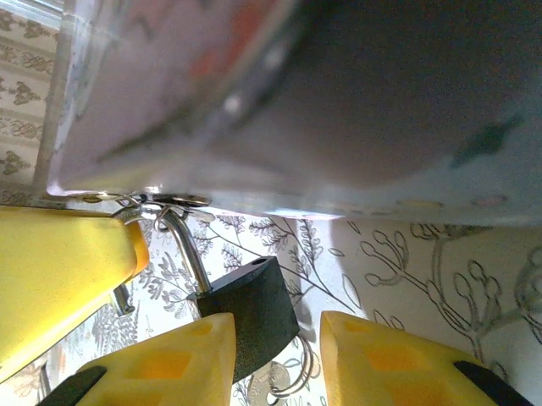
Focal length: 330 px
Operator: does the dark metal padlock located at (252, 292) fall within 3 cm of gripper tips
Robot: yes
